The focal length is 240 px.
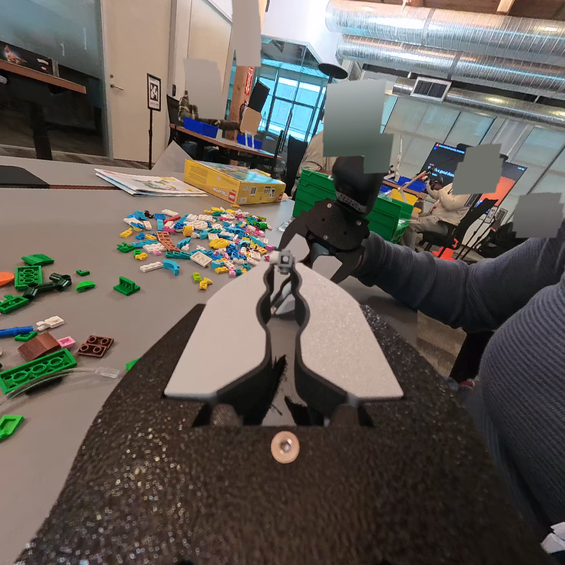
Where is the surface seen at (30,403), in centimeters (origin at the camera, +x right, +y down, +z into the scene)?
(-14.2, 6.8, 13.4)

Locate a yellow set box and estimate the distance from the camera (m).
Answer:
[232, 183], 0.603 m

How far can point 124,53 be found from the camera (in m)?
3.061

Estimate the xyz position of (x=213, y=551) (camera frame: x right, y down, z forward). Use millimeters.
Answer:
(-11, 42, 37)

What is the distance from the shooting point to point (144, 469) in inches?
1.81

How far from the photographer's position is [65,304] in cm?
19.8

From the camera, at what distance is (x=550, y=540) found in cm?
14.6

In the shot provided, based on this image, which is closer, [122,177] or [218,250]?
[218,250]

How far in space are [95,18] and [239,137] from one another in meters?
2.017

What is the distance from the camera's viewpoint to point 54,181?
0.409 meters

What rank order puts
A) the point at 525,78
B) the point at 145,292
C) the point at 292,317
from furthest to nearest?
the point at 525,78 → the point at 292,317 → the point at 145,292

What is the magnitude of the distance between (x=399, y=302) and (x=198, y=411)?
0.411 metres

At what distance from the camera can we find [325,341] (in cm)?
7.9

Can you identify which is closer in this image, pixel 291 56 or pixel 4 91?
pixel 4 91

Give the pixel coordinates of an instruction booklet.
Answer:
(146, 183)

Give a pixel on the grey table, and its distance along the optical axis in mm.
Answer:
(76, 220), 318 mm

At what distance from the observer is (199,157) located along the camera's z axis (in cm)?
248.0

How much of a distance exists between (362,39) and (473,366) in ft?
19.942

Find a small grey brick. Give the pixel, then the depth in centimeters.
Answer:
(285, 260), 13.5 centimeters

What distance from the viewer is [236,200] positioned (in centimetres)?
61.4

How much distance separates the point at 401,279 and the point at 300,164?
7.134ft
